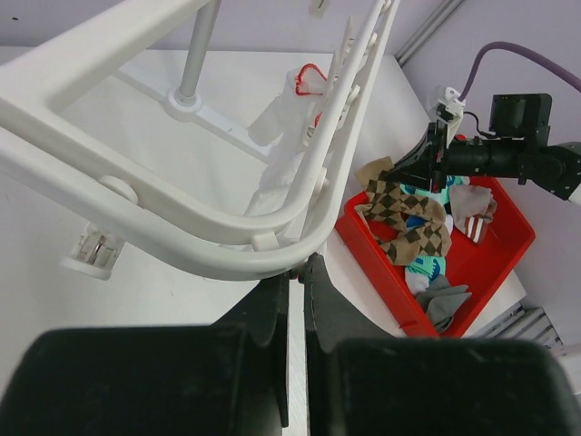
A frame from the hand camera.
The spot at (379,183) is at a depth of 619 mm.
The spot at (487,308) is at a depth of 751 mm.
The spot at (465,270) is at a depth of 748 mm.
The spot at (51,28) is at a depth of 531 mm.
